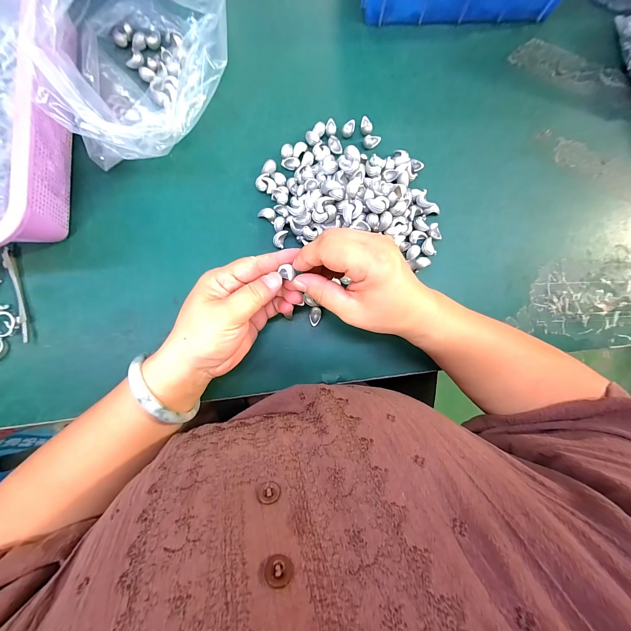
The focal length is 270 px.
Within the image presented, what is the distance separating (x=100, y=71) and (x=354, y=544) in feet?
1.552

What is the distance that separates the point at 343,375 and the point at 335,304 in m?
0.108

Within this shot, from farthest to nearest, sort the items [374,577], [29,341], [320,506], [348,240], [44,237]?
[29,341] > [44,237] > [348,240] > [320,506] > [374,577]

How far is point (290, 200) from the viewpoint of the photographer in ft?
0.961

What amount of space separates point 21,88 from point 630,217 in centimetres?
60.3

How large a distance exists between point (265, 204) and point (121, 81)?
20.4 centimetres

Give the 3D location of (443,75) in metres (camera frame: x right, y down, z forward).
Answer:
(0.148, -0.279, 0.314)

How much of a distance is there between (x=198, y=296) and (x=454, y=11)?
419 millimetres

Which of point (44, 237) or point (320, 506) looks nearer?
point (320, 506)

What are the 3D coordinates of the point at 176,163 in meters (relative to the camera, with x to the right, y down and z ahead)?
(-0.154, -0.169, 0.300)

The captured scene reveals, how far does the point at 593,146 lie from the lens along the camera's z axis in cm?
31.2

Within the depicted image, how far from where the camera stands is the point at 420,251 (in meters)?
0.297

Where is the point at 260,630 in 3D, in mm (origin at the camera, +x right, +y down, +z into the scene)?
(-23, 132, 113)

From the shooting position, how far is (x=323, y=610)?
119 millimetres

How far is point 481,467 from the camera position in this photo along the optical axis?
16.3cm

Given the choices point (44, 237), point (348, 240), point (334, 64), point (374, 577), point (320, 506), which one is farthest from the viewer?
point (334, 64)

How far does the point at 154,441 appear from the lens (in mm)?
218

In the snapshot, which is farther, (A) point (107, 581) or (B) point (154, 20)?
(B) point (154, 20)

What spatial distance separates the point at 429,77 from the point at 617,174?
242 mm

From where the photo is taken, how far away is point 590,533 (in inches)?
5.21

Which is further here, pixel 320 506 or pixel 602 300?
pixel 602 300

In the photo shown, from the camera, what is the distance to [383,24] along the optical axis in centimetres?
31.4

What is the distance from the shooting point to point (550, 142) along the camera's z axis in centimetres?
31.3
